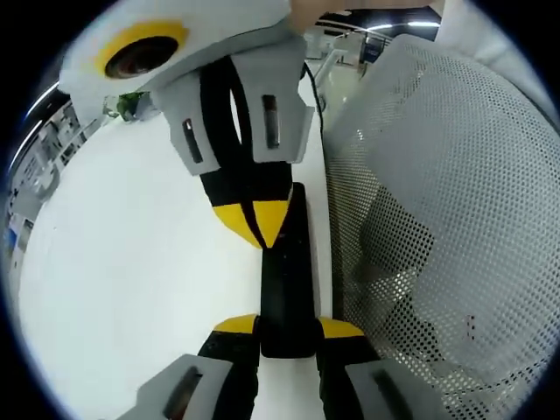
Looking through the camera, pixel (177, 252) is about 15 cm away.
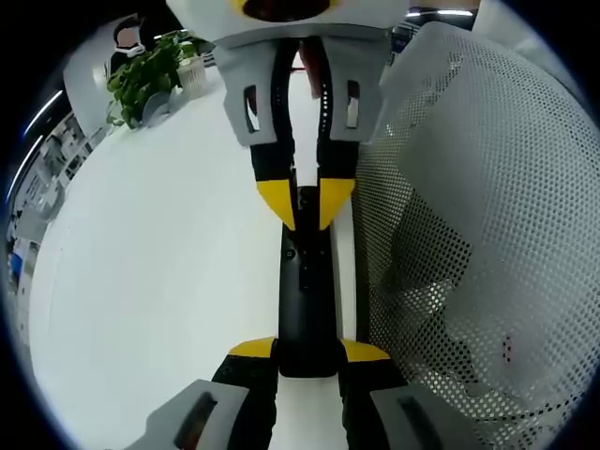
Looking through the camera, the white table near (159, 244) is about 16 cm away.
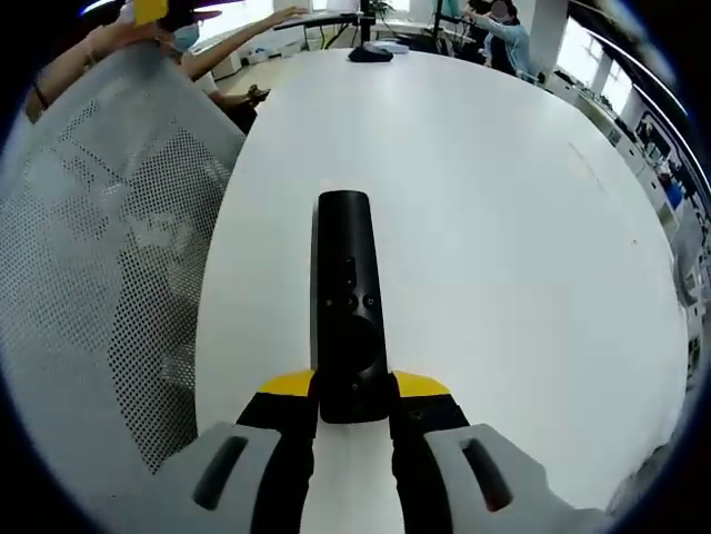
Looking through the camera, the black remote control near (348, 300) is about 13 cm away.
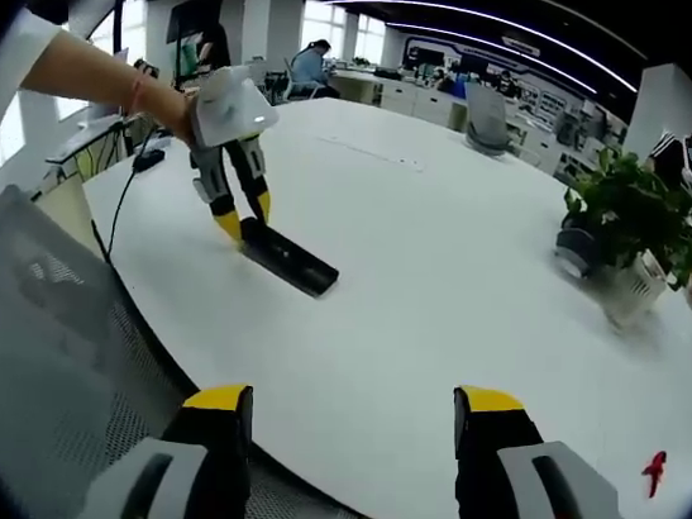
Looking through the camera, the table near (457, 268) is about 35 cm away.
